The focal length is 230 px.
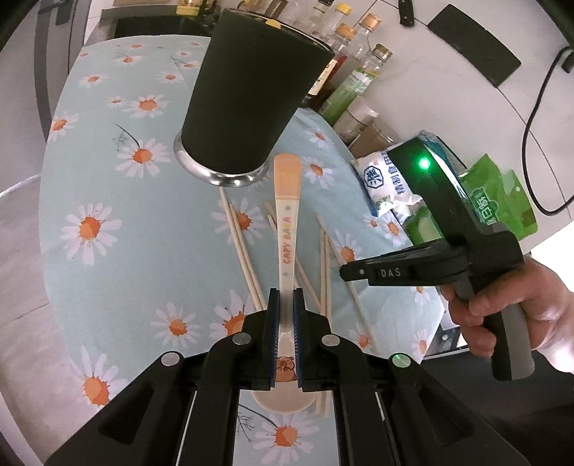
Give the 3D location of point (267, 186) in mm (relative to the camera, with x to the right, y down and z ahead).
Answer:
(-22, -54, 261)

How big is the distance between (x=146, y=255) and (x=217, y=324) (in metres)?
0.081

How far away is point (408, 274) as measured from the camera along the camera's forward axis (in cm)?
13.1

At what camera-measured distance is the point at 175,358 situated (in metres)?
0.064

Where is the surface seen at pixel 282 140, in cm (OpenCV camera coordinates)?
(-0.7, -13.8, 32.2)

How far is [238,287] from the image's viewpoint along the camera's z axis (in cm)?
18.9

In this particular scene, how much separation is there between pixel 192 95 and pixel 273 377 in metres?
0.227

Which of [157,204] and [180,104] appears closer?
[157,204]

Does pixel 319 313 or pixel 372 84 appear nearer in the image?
pixel 319 313

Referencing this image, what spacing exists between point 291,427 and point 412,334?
0.209 metres

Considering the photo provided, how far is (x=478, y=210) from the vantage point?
0.888 ft

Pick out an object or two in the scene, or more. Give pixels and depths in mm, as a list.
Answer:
- black cup (246,98): 158 mm
- daisy tablecloth (113,198): 165 mm
- cream spoon (287,220): 121 mm

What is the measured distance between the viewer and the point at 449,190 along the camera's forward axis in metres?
0.116

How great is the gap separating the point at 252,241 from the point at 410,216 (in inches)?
11.55

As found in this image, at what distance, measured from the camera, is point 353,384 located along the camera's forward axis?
0.182ft

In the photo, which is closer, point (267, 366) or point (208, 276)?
point (267, 366)

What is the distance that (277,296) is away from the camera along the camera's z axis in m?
0.113

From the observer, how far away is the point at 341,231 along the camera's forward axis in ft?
0.930
